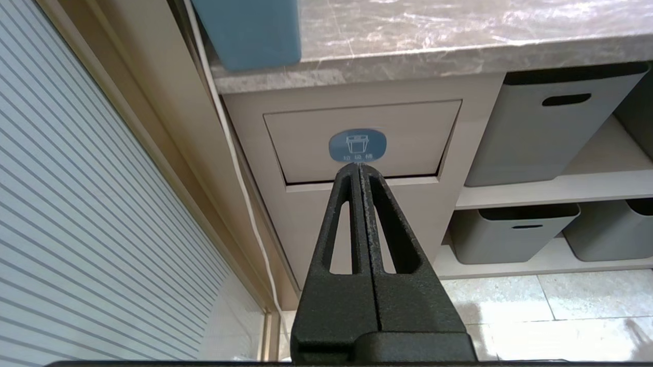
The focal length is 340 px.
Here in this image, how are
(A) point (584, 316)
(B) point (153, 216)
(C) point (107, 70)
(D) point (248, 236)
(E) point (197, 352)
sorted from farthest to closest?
(A) point (584, 316) > (D) point (248, 236) > (E) point (197, 352) > (B) point (153, 216) > (C) point (107, 70)

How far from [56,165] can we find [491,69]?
48.4cm

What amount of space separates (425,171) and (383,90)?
23.7 cm

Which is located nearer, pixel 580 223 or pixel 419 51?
pixel 419 51

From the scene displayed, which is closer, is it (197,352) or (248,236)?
(197,352)

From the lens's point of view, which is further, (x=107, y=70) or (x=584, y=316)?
(x=584, y=316)

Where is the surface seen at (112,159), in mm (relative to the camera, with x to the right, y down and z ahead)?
(-235, -27, 371)

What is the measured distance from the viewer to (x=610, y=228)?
913mm

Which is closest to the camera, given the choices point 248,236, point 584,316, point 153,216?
point 153,216

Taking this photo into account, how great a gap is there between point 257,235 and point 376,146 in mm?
278

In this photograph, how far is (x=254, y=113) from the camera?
1.681 feet

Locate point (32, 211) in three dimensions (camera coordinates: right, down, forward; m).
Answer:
(-0.246, 0.023, 0.283)

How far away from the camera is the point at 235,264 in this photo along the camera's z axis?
0.723 m

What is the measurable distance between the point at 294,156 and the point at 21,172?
0.389 m

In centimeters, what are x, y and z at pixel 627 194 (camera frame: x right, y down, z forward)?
(67.3, 2.4, 74.8)

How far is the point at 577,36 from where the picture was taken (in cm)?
39.8

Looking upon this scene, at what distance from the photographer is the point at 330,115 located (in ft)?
1.725

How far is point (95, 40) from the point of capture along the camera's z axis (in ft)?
1.079

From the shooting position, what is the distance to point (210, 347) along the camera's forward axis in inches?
24.08

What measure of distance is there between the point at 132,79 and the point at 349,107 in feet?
0.937

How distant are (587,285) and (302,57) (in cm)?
118.7

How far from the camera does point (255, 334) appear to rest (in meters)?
0.883

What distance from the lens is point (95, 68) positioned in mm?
336
